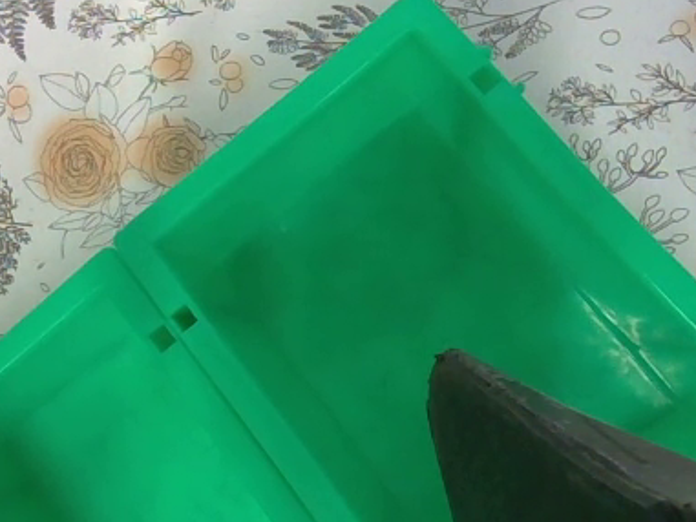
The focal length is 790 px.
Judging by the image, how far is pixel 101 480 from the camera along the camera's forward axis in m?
0.314

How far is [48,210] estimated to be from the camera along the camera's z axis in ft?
1.068

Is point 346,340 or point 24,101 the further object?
point 24,101

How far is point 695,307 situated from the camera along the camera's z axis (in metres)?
0.224

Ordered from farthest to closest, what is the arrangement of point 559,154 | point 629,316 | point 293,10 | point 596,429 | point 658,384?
point 293,10, point 658,384, point 629,316, point 559,154, point 596,429

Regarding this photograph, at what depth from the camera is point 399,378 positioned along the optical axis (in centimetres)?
30.4

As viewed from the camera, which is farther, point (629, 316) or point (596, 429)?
point (629, 316)

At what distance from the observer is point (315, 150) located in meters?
0.262

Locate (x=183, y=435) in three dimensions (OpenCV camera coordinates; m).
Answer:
(-0.066, 0.070, 0.311)

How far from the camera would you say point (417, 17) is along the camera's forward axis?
236mm

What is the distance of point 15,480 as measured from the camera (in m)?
0.305

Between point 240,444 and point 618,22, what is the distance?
0.676 ft

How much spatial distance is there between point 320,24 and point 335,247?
9.0 cm

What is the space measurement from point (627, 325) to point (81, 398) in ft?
0.683

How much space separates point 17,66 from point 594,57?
0.236 meters

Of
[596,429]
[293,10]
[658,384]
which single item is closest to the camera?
[596,429]

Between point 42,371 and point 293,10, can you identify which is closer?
point 42,371

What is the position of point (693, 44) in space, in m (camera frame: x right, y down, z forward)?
(0.120, -0.077, 0.306)

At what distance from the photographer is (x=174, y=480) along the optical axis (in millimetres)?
311

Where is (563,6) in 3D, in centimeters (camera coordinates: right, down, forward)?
(7.8, -9.5, 31.2)

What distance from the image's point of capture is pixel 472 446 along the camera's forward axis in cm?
13.0

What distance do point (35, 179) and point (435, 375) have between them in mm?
239

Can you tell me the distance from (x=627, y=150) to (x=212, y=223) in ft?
0.506
